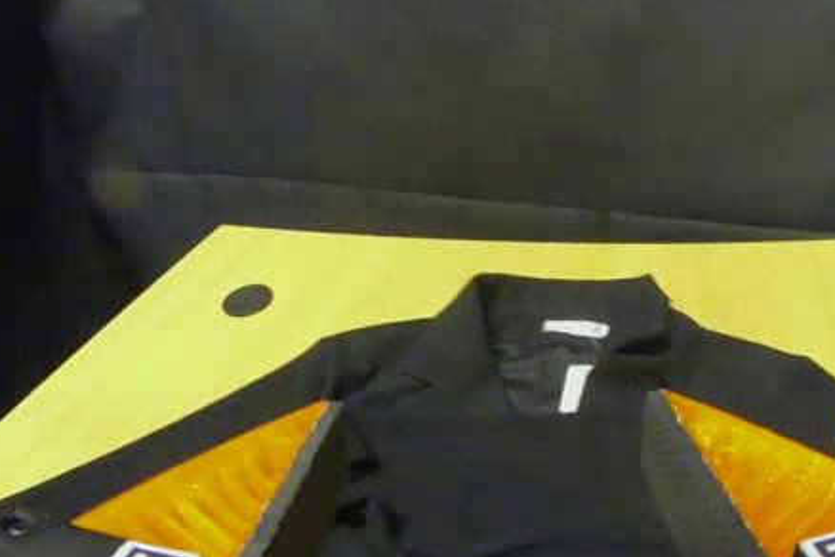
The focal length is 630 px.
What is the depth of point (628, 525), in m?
0.304
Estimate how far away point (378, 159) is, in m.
0.809
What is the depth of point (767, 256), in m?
0.526
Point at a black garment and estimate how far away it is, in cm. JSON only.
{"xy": [517, 548], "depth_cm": 30.2}
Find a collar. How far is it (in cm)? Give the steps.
Pixel: (500, 309)
Edges: (418, 336), (669, 302)
Apparent size = √((669 - 418)² + (336 - 302)²) = 253 px
True size ≈ 20.1 cm
Distance = focal length · true size / apparent size = 630 · 20.1 / 253 = 50.1 cm
